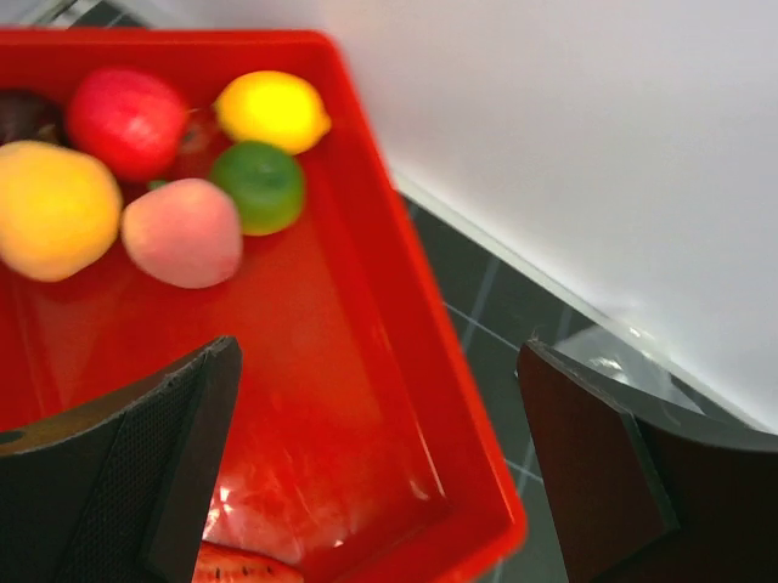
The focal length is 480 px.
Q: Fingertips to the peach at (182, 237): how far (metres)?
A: 0.215
